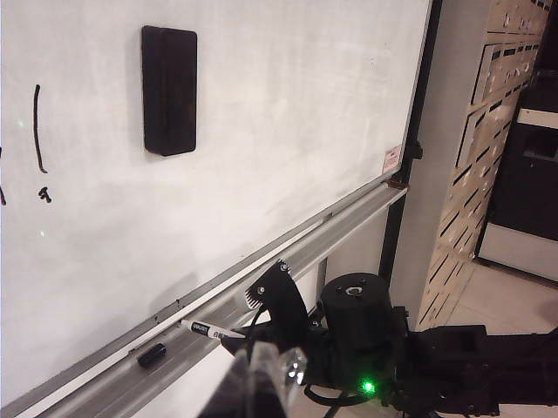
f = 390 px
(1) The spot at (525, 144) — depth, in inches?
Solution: The camera is 83.8 inches from the spot at (525, 144).
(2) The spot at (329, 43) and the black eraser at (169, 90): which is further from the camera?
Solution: That would be the spot at (329, 43).
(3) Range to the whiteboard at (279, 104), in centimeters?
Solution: Its depth is about 59.4 centimeters.
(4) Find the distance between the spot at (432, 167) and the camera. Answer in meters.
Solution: Approximately 1.168 meters.
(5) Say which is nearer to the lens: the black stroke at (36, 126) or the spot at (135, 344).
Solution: That would be the black stroke at (36, 126).
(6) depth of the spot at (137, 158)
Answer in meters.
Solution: 0.417 meters, roughly.
